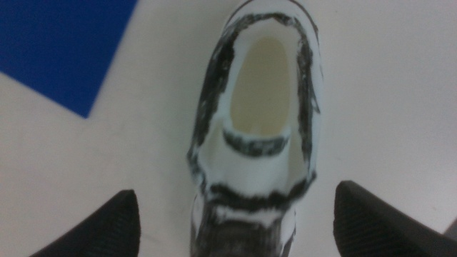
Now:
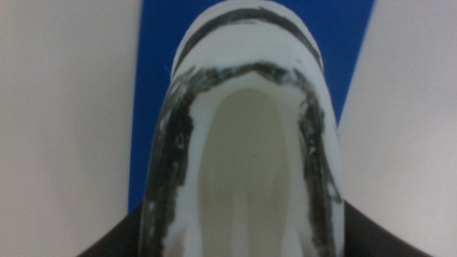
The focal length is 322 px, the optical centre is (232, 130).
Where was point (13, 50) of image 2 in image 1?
out of view
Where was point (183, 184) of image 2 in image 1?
moved
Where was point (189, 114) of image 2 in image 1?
moved
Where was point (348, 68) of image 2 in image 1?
out of view
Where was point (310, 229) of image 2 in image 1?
moved
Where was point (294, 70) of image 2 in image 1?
moved
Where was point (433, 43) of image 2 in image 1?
out of view
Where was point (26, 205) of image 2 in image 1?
out of view
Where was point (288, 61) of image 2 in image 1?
moved
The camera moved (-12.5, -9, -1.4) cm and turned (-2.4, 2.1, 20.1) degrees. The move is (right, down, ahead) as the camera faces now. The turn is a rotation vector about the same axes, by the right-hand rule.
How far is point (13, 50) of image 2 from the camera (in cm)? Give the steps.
In image 1: out of view, so can't triangulate
Depth ≈ 15.4 cm
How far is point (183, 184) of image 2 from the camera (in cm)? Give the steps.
In image 1: it moved, so can't triangulate
Depth ≈ 7.9 cm
